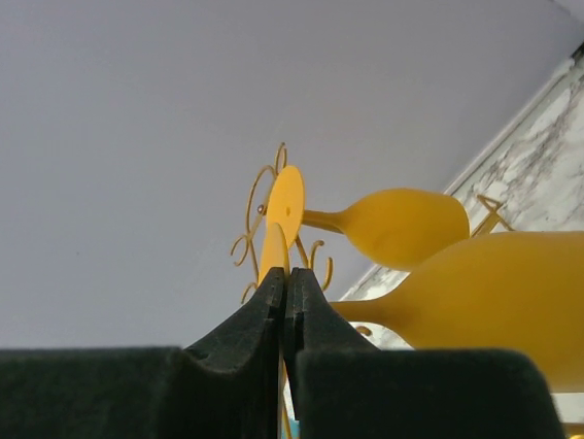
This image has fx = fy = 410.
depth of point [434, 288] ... 0.174 m
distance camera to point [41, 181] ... 0.560 m
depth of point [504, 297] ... 0.164 m
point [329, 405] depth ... 0.031 m
